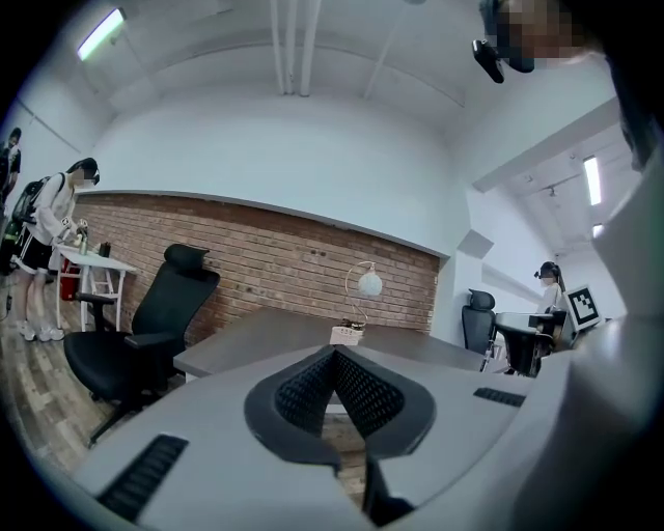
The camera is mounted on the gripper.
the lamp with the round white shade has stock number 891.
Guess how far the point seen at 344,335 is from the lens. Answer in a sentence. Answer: Its depth is about 43 cm.
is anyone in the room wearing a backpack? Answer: yes, someone on the left
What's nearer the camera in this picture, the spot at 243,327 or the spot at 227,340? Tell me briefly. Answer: the spot at 227,340
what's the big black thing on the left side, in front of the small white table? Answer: it's an office chair with a headrest.
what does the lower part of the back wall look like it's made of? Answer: it seems to be made of reddish-brown bricks.
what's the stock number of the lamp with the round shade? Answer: it's 891
